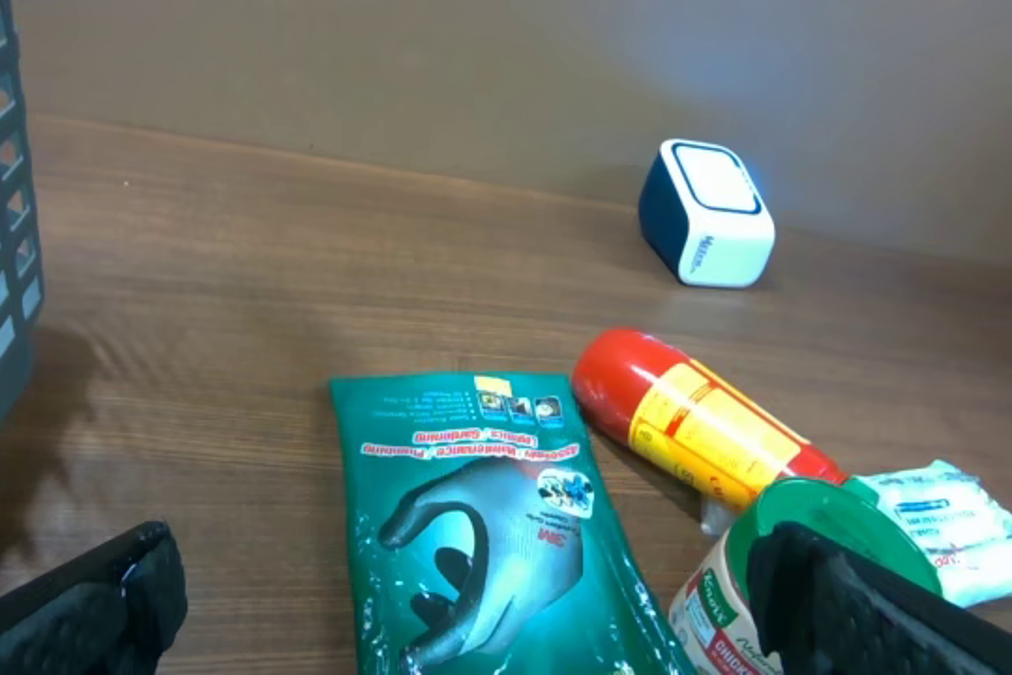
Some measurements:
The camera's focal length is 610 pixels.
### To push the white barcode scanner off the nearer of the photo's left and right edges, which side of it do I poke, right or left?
left

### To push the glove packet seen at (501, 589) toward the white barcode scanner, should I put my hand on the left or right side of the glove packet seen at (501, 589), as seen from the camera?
left

